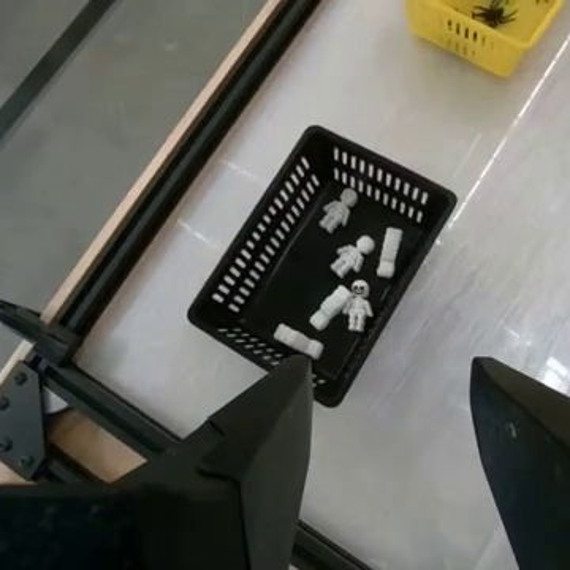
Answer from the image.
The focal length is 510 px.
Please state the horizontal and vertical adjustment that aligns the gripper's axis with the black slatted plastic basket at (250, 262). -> 7.7 cm to the left; 4.7 cm down.
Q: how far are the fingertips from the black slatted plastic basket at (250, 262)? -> 25.7 cm.
